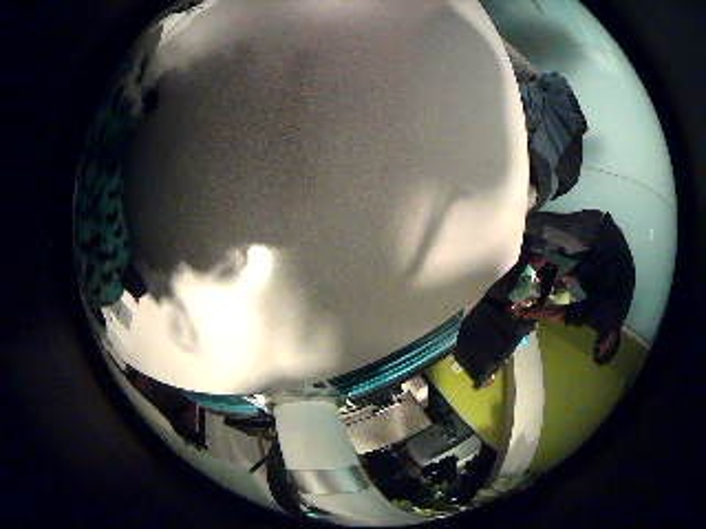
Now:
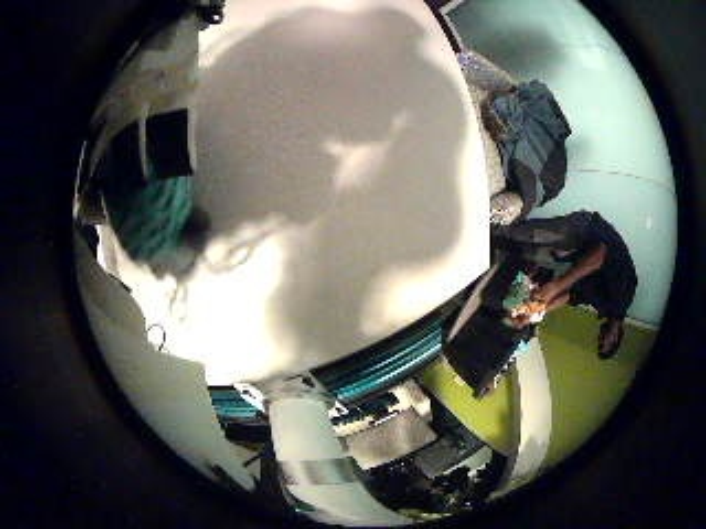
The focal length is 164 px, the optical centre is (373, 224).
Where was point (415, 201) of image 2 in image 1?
[471, 179]
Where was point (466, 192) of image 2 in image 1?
[513, 177]
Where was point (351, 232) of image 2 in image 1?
[395, 215]
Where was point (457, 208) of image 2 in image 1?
[505, 193]
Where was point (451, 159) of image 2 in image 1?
[503, 135]
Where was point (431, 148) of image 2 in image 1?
[486, 117]
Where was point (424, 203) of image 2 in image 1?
[478, 184]
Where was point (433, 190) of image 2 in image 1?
[487, 168]
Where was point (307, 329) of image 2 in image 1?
[324, 343]
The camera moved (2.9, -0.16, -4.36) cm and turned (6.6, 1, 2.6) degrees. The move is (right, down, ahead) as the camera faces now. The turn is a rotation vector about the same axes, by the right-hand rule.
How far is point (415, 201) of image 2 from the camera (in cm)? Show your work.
In image 1: (471, 179)
Lens distortion: too large to triangulate
Depth by eye ≈ 16.0 cm
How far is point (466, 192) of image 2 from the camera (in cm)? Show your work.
In image 1: (513, 177)
Lens distortion: too large to triangulate
Depth by eye ≈ 19.3 cm
